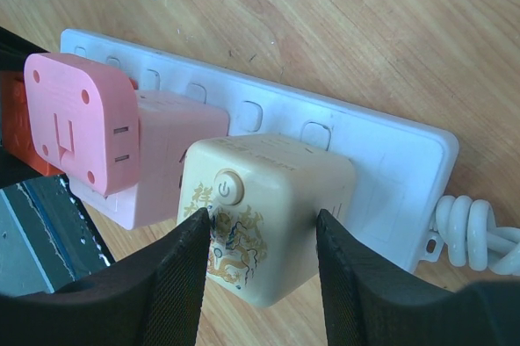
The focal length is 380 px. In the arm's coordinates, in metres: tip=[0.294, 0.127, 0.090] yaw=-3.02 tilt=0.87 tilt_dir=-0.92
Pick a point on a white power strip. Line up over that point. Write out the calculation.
White power strip: at (400, 151)
Going straight down, the gripper lands at: (264, 216)
Offset right in the image ≈ 0.041 m
Offset up in the image ≈ 0.024 m
Image right, in the arm's axes = (cos(yaw), sin(yaw)) = (cos(-3.02), sin(-3.02)) = (-0.993, -0.121)
Image up, in the arm's axes = (-sin(yaw), cos(yaw)) = (0.121, -0.993)
Move = offset right × image right + offset up × image up = 0.041 × (-0.993, -0.121) + 0.024 × (0.121, -0.993) = (-0.038, -0.029) m
Goal = tip + move = (0.294, 0.127) + (-0.038, -0.029) = (0.256, 0.098) m
Length of the move = √((-0.038)² + (-0.029)²) = 0.048 m
Lined up before moving (within 0.02 m)? 0.048 ≥ 0.02, so no
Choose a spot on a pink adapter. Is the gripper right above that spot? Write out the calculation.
Pink adapter: at (133, 129)
Going straight down, the gripper lands at: (264, 216)
Offset right in the image ≈ -0.055 m
Offset up in the image ≈ 0.034 m
Image right, in the arm's axes = (cos(yaw), sin(yaw)) = (cos(-3.02), sin(-3.02)) = (-0.993, -0.121)
Image up, in the arm's axes = (-sin(yaw), cos(yaw)) = (0.121, -0.993)
Move = offset right × image right + offset up × image up = -0.055 × (-0.993, -0.121) + 0.034 × (0.121, -0.993) = (0.059, -0.027) m
Goal = tip + move = (0.294, 0.127) + (0.059, -0.027) = (0.353, 0.100) m
Length of the move = √(0.059² + (-0.027)²) = 0.065 m
Lined up (within 0.02 m)? 0.065 ≥ 0.02, so no
